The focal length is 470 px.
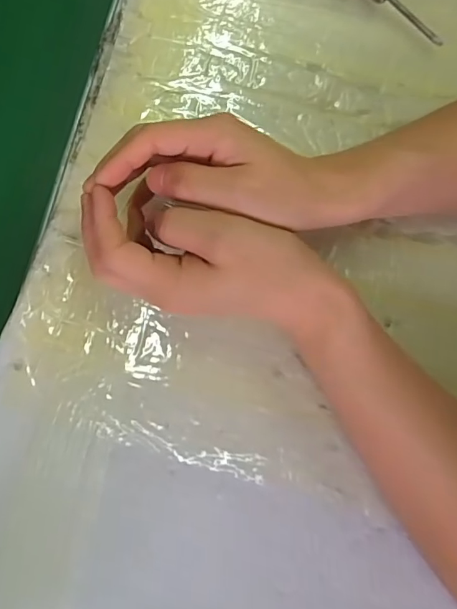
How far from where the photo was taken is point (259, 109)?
1.171 ft

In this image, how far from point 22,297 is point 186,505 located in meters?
0.173

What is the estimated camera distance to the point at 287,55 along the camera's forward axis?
1.177ft

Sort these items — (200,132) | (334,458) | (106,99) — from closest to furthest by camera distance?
(200,132)
(106,99)
(334,458)

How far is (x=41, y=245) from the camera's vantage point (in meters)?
0.322

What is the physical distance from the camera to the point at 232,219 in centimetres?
25.0

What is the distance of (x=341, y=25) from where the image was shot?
368mm

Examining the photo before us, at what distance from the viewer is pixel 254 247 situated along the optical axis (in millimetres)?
254

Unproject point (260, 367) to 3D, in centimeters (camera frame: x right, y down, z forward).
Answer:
(1.5, 3.1, 36.4)

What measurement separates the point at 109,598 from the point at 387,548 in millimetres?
181

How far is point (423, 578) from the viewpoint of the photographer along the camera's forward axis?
392 mm

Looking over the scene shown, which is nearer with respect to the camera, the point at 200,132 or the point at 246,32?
the point at 200,132

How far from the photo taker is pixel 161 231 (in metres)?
0.253

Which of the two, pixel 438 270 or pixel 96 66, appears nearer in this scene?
pixel 96 66

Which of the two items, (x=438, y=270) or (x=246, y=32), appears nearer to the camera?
(x=246, y=32)

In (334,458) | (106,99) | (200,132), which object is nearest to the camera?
(200,132)

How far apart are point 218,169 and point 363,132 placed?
0.600 ft

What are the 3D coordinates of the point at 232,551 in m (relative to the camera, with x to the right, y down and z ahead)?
(-0.008, 0.141, 0.362)

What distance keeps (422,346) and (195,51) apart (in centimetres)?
27.8

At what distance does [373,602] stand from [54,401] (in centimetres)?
23.7

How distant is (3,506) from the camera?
321 mm

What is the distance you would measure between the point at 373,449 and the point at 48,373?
0.205 m

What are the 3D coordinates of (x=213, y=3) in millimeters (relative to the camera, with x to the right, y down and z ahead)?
(-12, -255, 340)
